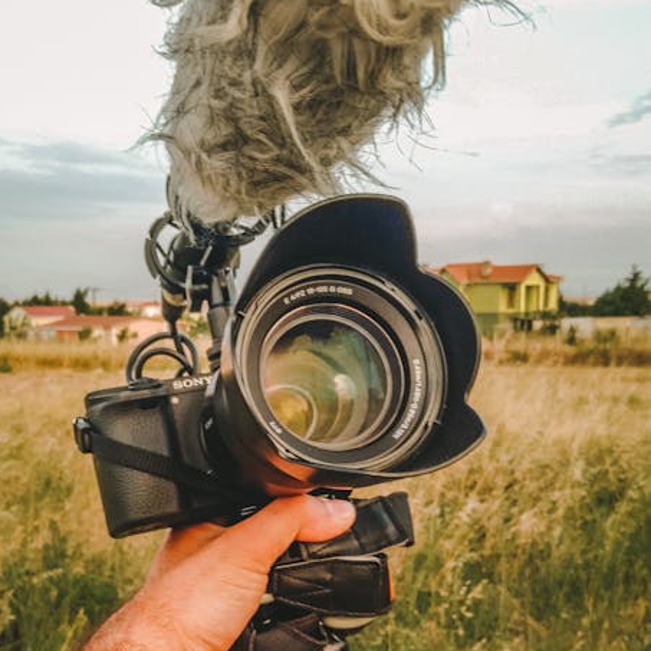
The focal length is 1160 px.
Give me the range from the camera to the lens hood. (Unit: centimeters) approx. 44.0cm
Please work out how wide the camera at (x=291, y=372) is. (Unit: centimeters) approx. 11.8cm
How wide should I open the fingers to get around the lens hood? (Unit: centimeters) approx. 10.7cm
